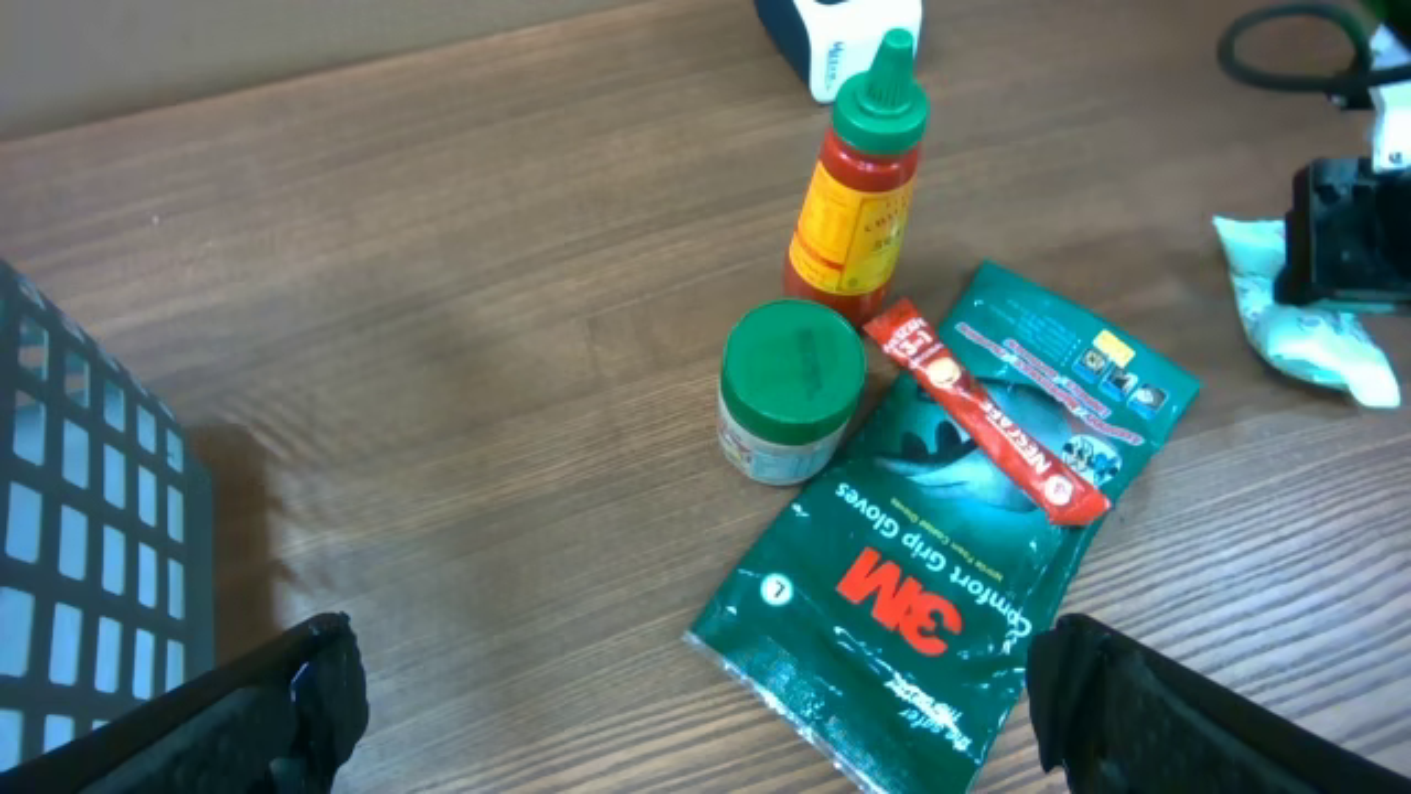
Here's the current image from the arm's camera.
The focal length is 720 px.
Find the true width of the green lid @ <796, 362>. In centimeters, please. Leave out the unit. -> 6.4
